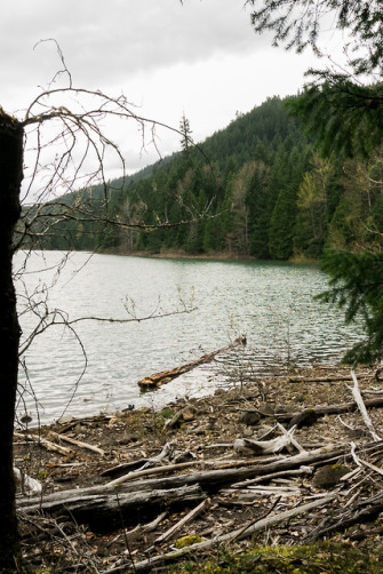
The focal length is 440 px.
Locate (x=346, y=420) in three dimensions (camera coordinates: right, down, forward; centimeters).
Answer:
(285, 243, 819)

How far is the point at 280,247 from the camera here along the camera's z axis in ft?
222

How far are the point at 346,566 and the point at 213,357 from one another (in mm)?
12235

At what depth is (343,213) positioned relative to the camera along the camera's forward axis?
49310mm

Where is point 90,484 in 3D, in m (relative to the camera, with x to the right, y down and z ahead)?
(-1.41, 2.75, 6.29)

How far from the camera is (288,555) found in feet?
10.2

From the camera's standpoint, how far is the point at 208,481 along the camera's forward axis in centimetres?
533

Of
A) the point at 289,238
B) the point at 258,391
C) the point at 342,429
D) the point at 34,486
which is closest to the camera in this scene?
the point at 34,486

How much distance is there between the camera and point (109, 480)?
6.27 metres

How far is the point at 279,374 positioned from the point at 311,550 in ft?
32.8

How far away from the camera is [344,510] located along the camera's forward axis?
13.7 feet

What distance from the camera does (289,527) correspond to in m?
4.04

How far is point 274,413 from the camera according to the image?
29.1ft

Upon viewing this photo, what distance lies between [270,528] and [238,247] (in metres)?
72.2

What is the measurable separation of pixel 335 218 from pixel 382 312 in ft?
166

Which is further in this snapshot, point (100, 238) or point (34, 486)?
point (34, 486)

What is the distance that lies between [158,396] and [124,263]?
185 feet

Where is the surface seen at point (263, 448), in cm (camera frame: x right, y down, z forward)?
(104, 233, 647)

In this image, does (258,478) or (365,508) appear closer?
(365,508)

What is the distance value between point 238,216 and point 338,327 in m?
54.6

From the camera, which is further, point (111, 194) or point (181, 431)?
point (181, 431)

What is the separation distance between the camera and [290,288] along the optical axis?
32302 mm

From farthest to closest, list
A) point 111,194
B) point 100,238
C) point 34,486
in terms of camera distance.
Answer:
point 34,486, point 100,238, point 111,194
